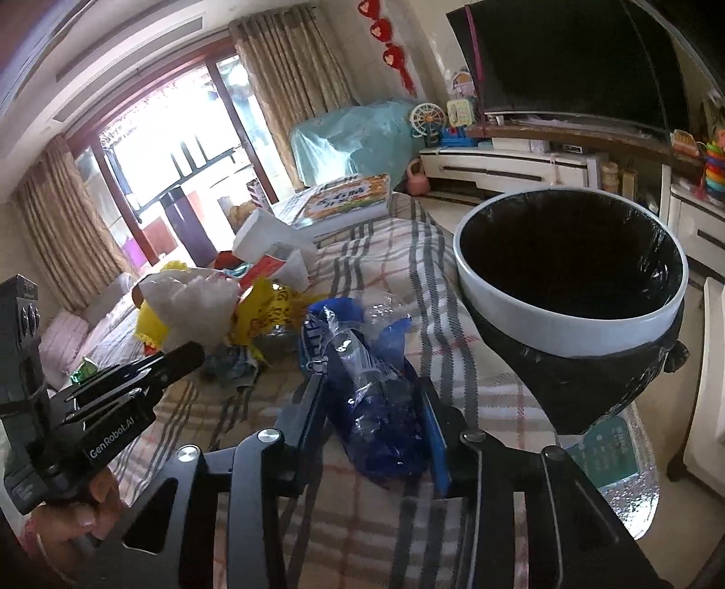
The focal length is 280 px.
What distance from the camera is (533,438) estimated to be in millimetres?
106

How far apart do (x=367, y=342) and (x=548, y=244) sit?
241mm

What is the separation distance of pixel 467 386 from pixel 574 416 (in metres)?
0.078

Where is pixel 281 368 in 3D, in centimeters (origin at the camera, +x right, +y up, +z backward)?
(-6.5, -4.3, -20.1)

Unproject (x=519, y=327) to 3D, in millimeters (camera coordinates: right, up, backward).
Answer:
(86, -9, -141)

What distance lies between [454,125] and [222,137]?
3160 mm

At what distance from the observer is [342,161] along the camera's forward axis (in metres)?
1.633

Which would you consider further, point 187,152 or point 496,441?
point 187,152

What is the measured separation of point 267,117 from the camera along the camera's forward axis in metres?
1.902

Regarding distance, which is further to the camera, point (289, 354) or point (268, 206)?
point (268, 206)

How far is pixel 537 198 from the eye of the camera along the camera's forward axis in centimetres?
23.2

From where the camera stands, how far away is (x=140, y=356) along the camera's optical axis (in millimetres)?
319

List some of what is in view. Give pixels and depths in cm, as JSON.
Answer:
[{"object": "tissue", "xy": [190, 298], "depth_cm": 15.3}, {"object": "blue wrapper", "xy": [375, 403], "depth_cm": 10.1}, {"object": "tabletop", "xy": [362, 534], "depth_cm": 9.5}, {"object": "bin", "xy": [566, 317], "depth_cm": 11.4}]

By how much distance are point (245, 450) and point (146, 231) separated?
3.974 metres

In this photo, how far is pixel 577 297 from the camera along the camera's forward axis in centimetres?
23.7

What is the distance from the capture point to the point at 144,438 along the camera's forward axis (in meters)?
0.191

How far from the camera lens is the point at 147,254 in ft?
6.460

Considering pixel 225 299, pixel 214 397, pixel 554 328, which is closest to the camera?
pixel 554 328
